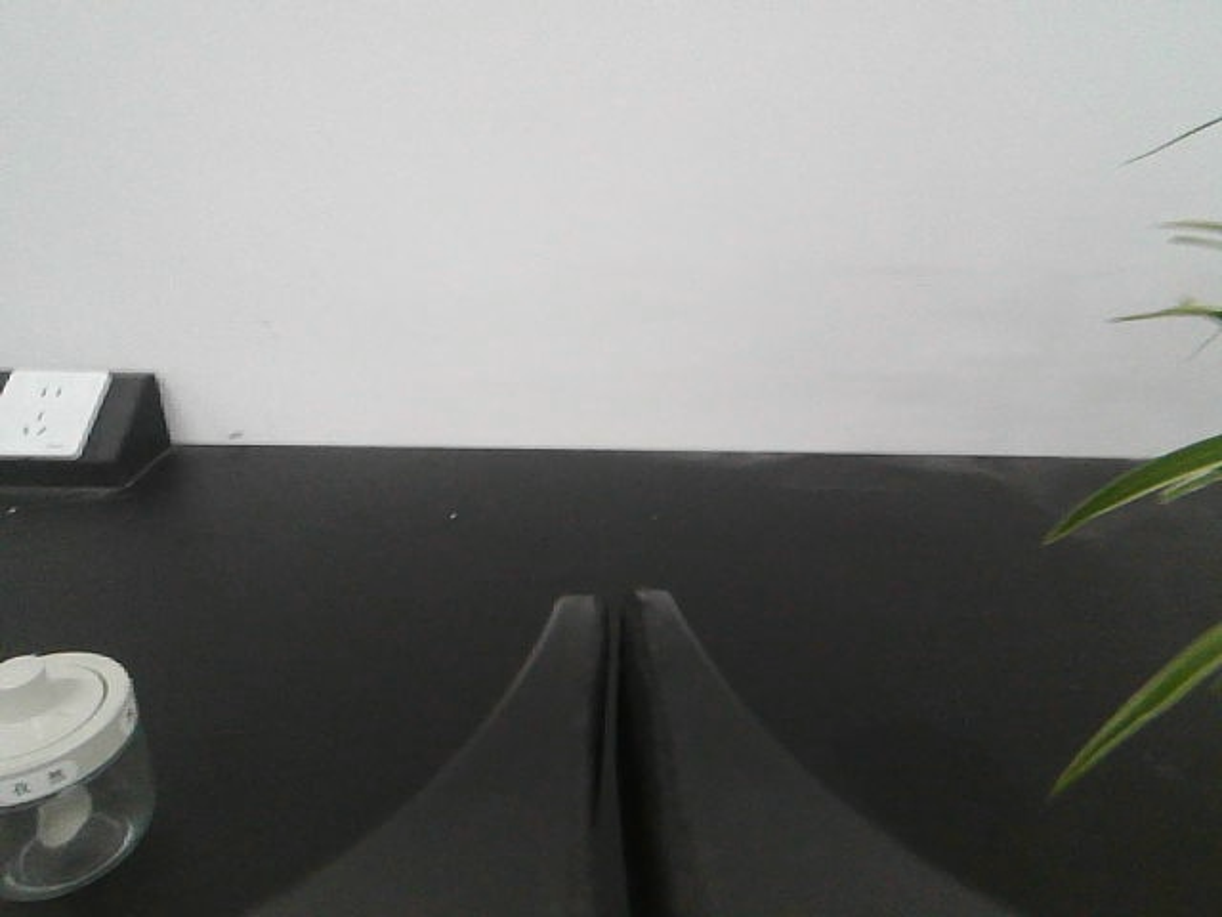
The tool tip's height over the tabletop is 28.4 cm.
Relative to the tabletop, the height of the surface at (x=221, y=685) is 0.0 cm.
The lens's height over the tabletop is 36.0 cm.
